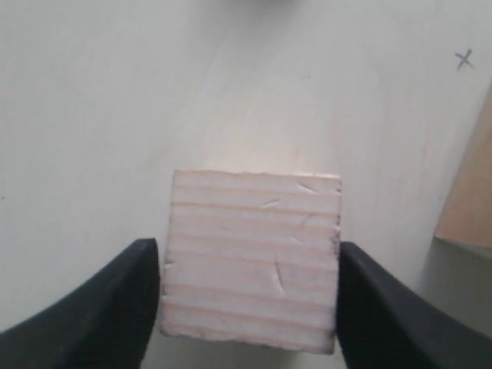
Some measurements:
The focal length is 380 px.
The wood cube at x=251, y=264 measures 1.9 inches across.
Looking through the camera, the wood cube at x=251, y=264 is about 4.2 inches away.
